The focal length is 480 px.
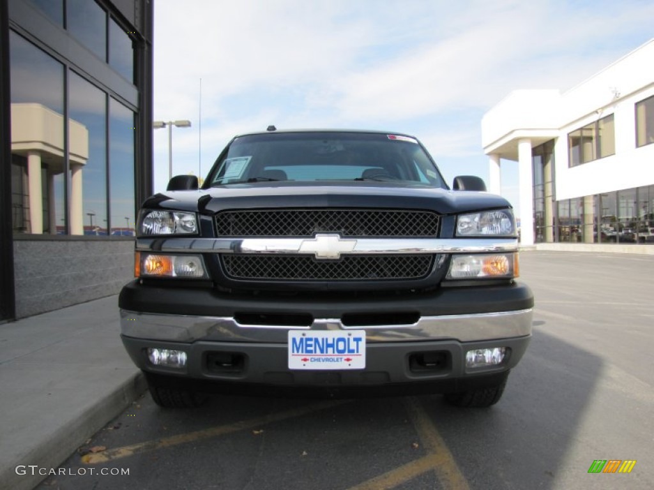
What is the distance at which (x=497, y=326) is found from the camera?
242 centimetres

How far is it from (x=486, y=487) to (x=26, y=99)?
22.3 ft

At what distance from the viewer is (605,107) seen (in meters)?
23.5

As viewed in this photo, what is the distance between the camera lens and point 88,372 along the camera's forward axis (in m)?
3.58

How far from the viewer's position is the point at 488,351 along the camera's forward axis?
2461 millimetres

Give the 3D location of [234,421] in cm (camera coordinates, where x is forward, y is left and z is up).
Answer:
(302, 58, -111)

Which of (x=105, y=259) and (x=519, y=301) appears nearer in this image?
(x=519, y=301)

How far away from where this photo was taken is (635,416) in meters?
3.16

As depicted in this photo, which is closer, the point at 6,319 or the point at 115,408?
the point at 115,408

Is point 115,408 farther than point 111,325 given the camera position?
No

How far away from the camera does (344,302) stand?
235 centimetres

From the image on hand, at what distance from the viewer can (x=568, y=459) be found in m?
2.55

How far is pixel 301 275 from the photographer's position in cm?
245

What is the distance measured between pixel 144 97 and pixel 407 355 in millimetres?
9154

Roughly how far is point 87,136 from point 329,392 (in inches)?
280

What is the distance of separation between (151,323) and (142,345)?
141mm

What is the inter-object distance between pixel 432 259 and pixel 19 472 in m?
2.20

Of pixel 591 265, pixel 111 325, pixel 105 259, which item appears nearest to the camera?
pixel 111 325

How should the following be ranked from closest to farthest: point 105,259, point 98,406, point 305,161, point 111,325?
point 98,406, point 305,161, point 111,325, point 105,259

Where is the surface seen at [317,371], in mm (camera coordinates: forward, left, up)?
(2309, 44, -608)

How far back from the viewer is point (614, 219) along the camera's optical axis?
76.6ft

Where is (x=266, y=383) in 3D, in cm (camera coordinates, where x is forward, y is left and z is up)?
(236, 30, -68)

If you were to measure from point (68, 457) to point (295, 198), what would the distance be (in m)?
1.85
